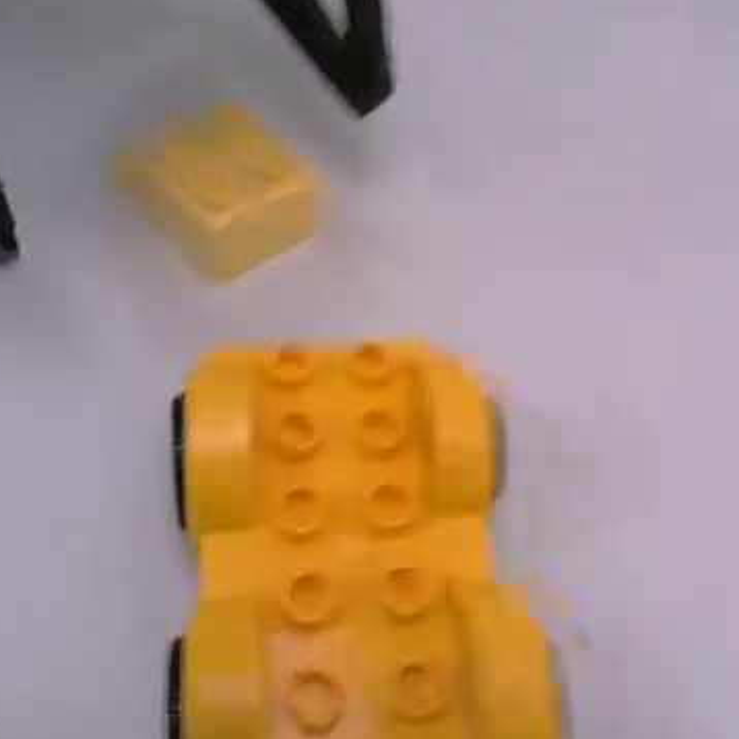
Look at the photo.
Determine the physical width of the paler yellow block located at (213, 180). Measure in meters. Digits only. 0.040
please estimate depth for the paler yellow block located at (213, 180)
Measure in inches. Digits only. 7.4
